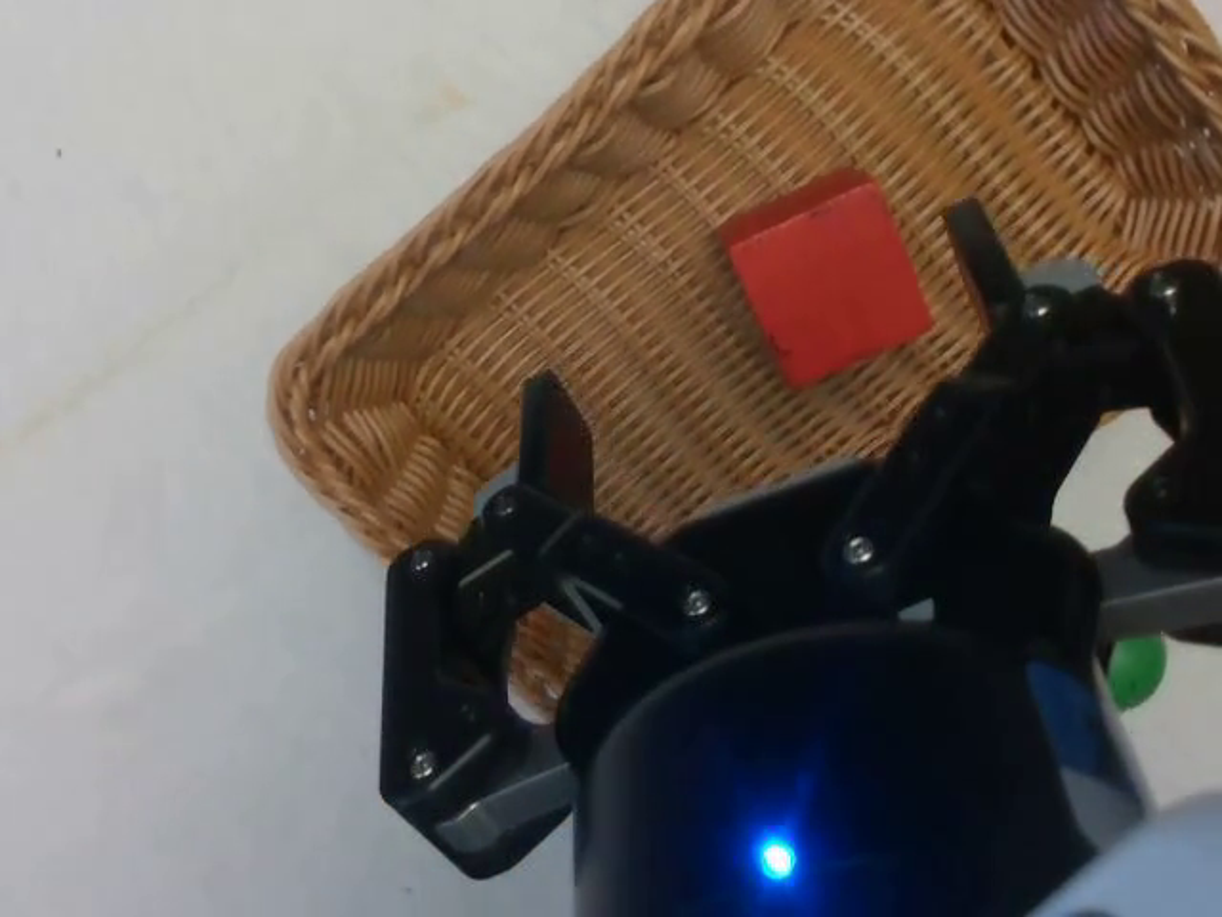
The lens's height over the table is 42.2 cm.
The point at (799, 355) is 6.1 cm above the table.
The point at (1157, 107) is 3.7 cm above the table.
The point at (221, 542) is 0.0 cm above the table.
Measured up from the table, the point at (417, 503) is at 4.4 cm.
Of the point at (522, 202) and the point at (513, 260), the point at (522, 202) is higher.
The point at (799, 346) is 6.2 cm above the table.
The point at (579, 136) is 5.5 cm above the table.
